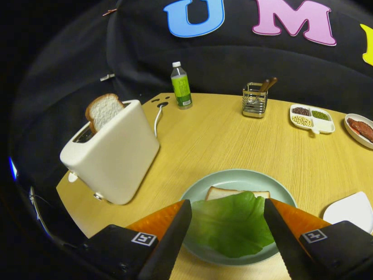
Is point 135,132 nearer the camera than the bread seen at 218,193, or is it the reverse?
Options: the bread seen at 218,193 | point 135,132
the bread seen at 218,193

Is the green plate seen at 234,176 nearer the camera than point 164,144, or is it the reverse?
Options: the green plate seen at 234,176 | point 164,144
the green plate seen at 234,176

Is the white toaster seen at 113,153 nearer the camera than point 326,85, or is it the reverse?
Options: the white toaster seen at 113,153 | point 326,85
the white toaster seen at 113,153

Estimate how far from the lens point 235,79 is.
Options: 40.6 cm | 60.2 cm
60.2 cm

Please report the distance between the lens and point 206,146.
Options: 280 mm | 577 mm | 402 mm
402 mm

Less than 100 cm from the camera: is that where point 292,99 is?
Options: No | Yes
Yes

